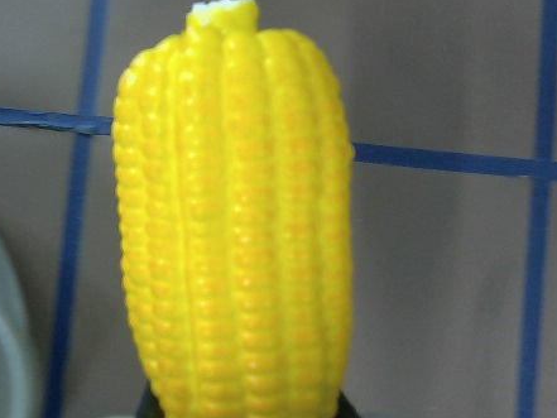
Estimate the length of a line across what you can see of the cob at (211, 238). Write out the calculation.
Physical span ~ 4.6 cm
Endpoints: (121, 238), (349, 238)
Apparent span = 349 - 121 = 228 px
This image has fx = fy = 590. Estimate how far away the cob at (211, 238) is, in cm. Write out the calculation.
Depth = focal length * physical span / apparent span = 590 * 4.6 / 228 = 11.9 cm
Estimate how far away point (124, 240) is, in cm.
12.5
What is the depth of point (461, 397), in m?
0.300
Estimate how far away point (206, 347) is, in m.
0.112
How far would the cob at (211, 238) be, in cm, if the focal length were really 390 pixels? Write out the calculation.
Depth = focal length * physical span / apparent span = 390 * 4.6 / 228 = 7.9 cm
